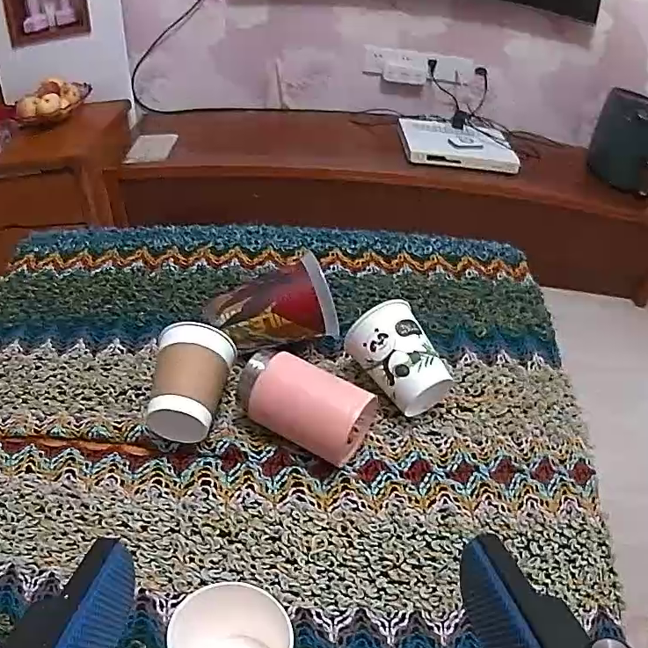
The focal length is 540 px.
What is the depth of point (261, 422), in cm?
44.4
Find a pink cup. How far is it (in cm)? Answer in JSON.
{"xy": [311, 405], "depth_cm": 41.6}
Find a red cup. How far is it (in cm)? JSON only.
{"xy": [283, 304], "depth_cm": 47.6}
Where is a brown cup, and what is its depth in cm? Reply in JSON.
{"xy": [188, 381], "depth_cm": 42.4}
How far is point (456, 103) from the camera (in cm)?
148.2
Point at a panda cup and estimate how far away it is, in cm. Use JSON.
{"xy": [399, 357], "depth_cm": 44.8}
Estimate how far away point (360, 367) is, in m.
0.512
